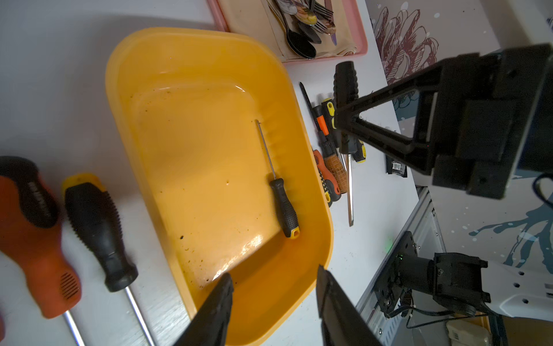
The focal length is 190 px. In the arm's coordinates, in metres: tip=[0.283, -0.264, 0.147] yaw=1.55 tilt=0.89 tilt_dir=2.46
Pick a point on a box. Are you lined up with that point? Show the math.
Box: pixel (239, 199)
Going straight down, the gripper lands at: (197, 244)
Error right in the image ≈ 0.044 m
Error up in the image ≈ 0.043 m
Image right, in the arm's axes = (cos(yaw), sin(yaw)) = (cos(1.55), sin(1.55)) = (0.021, 1.000)
Image up, in the arm's axes = (-sin(yaw), cos(yaw)) = (-1.000, 0.021)
Move = error right × image right + error up × image up = 0.044 × (0.021, 1.000) + 0.043 × (-1.000, 0.021) = (-0.042, 0.045) m
New position = tip + move = (0.283, -0.264) + (-0.042, 0.045) = (0.241, -0.219) m
Length of the move = √((-0.042)² + 0.045²) = 0.062 m
Lined up (within 0.02 m)? 0.062 ≥ 0.02, so no
